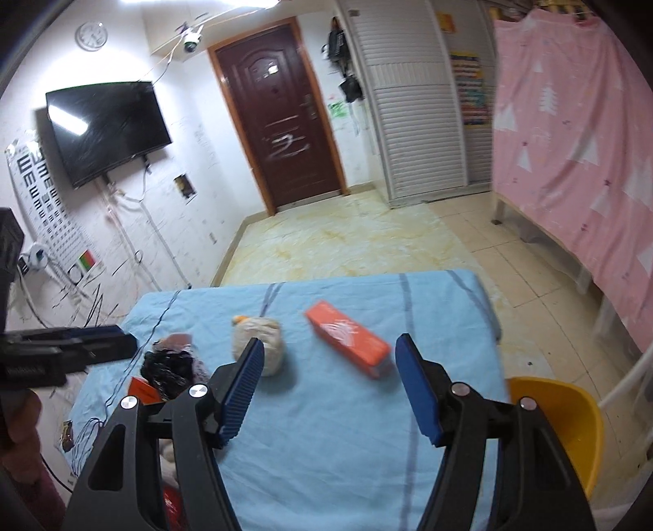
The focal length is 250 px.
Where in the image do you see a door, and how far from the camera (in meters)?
[282, 123], 2.080 meters

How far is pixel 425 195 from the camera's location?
196.8 cm

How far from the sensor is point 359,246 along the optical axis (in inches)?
68.11

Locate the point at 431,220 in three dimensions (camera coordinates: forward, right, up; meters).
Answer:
(1.771, 0.790, 0.445)

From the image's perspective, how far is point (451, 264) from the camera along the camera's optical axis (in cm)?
134.3

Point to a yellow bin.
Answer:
(563,429)

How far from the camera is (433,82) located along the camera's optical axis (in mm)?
1370

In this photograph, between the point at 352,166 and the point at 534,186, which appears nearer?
the point at 534,186

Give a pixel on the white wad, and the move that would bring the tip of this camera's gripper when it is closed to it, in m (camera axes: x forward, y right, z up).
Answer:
(273, 346), offset (0.081, -0.049, -0.022)

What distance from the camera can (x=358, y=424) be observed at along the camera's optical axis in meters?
0.17

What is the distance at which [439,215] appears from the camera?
179.8 cm

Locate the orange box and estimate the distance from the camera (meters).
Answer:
(351, 339), 0.202 meters

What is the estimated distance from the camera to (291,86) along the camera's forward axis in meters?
1.85

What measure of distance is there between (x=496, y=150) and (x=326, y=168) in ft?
5.47

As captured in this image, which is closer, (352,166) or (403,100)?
(403,100)

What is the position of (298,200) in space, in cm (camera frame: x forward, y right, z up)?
(260.9, -32.7, 84.0)

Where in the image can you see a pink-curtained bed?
[571,163]

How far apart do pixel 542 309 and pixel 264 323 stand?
1.32 m

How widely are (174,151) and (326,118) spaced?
141.3 cm

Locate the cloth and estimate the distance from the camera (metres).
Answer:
[327,449], 0.154 metres

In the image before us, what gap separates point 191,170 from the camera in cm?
166.7

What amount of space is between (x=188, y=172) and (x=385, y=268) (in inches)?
64.67

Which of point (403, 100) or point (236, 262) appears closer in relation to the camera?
point (403, 100)
